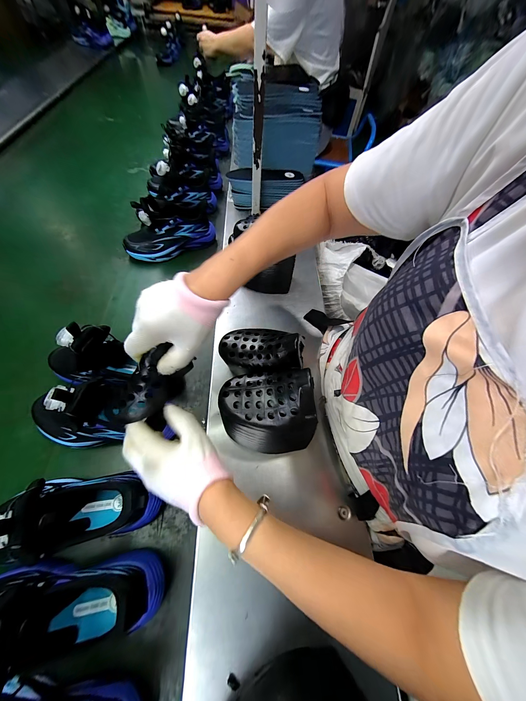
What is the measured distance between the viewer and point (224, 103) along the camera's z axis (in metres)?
1.014

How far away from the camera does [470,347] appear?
6.00 inches

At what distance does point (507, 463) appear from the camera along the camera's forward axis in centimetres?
12.7

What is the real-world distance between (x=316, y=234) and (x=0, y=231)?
111.1 cm

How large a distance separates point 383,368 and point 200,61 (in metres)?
1.535

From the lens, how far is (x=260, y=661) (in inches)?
10.58

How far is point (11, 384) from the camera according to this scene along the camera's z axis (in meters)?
0.411

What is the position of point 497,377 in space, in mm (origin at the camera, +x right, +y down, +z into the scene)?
(143, 17, 142)

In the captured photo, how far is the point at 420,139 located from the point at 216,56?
1.356 meters

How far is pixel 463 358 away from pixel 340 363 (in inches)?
8.91

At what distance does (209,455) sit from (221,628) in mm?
221

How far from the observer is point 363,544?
0.355m

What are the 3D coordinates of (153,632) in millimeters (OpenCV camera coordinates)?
(-134, 345, 284)

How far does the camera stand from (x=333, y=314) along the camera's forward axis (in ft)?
2.505

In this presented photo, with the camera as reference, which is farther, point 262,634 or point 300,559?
point 262,634

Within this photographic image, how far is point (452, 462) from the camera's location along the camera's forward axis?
5.92 inches

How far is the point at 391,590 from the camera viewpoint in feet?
0.650

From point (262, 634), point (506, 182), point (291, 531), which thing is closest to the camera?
point (506, 182)

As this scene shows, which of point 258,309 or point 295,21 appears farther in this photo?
point 295,21

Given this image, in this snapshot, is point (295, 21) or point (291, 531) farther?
point (295, 21)

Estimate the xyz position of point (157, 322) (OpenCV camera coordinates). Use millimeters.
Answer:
(-104, -28, 228)

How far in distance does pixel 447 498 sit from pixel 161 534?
1.177 feet

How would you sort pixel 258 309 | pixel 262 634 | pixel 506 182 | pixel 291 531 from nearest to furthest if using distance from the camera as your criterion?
pixel 506 182
pixel 291 531
pixel 262 634
pixel 258 309
